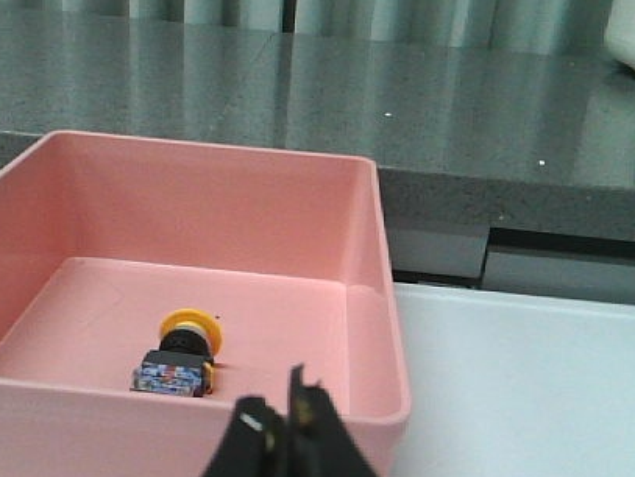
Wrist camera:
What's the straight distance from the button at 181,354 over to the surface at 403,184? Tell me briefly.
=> Measured point to point, the button at 181,354 and the surface at 403,184 are 23.5 centimeters apart.
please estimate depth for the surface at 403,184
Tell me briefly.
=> From the viewpoint of this photo, the surface at 403,184 is 58.1 centimeters away.
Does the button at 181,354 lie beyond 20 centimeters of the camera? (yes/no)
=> yes
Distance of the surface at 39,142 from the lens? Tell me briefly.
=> The surface at 39,142 is at a depth of 52.8 centimeters.
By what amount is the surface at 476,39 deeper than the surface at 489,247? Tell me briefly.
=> In this image, the surface at 476,39 is behind the surface at 489,247 by roughly 55.7 centimeters.
